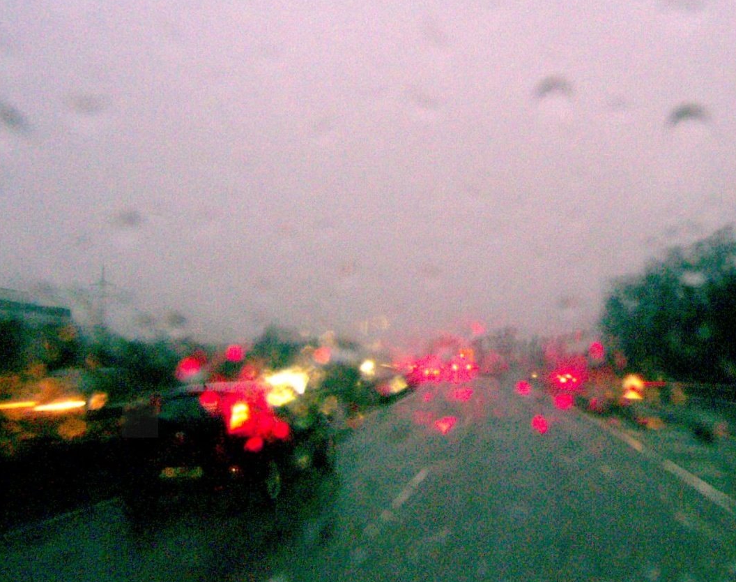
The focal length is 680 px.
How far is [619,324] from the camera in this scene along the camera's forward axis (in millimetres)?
19942

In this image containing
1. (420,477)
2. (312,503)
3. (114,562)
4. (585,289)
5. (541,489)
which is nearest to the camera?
(114,562)

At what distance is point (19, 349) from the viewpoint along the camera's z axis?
3158cm

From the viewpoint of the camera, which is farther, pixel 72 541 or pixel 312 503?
pixel 312 503

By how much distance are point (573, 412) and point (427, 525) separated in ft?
49.6

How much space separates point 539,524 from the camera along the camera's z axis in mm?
6339

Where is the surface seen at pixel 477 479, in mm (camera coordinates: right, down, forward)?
(1480, 2490, 8880)

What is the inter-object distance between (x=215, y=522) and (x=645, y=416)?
52.7ft

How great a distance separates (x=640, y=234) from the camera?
1979 centimetres

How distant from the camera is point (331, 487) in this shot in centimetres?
898

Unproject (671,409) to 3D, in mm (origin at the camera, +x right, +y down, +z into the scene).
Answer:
(9204, 3489, 19018)

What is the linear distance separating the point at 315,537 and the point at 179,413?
182 cm

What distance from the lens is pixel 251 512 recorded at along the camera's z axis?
293 inches

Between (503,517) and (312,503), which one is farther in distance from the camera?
(312,503)

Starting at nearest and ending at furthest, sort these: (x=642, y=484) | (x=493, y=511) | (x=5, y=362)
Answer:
(x=493, y=511), (x=642, y=484), (x=5, y=362)

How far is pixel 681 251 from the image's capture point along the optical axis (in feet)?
62.7

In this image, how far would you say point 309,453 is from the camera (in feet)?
30.9

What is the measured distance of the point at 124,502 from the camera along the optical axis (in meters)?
6.53

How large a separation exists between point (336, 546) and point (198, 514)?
1.36 meters

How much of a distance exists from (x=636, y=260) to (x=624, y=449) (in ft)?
19.0

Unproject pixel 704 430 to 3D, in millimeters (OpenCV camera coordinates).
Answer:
(10108, 4079, 18539)

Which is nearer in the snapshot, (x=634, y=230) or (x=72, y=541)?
(x=72, y=541)

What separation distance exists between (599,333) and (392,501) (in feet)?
47.0
